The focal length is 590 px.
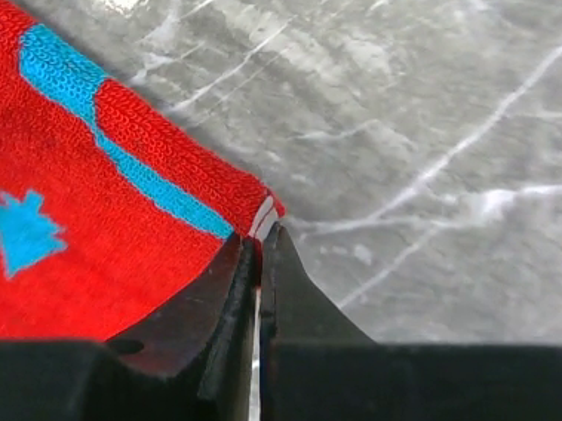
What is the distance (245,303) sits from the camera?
0.310ft

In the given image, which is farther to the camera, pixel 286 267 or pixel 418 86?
pixel 418 86

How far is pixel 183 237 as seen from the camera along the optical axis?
0.660 ft

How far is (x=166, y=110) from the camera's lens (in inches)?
8.02

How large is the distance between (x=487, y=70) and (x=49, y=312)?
0.601 feet

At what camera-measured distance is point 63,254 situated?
20.5 centimetres

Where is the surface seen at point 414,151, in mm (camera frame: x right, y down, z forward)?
(51, -22, 221)

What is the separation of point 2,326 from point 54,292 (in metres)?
0.021

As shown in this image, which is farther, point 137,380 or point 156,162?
point 156,162

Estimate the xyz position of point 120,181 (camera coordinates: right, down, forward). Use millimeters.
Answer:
(-54, -10, 196)

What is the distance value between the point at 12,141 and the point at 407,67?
141 mm

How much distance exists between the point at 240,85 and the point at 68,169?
0.215ft

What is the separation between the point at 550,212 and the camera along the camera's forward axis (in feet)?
0.772

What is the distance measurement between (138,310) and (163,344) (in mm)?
140

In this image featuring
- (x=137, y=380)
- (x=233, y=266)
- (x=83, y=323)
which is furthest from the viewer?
(x=83, y=323)

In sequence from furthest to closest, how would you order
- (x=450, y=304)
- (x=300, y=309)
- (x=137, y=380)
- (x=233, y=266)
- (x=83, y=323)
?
(x=450, y=304) → (x=83, y=323) → (x=233, y=266) → (x=300, y=309) → (x=137, y=380)

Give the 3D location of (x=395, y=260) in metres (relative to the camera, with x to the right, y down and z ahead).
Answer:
(0.045, 0.019, 0.230)

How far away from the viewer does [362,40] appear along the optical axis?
0.683 ft

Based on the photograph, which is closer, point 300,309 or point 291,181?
point 300,309

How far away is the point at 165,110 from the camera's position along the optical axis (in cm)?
20.4

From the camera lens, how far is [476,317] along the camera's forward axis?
9.50 inches

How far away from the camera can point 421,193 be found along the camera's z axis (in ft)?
0.738

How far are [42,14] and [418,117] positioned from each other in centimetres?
13.8
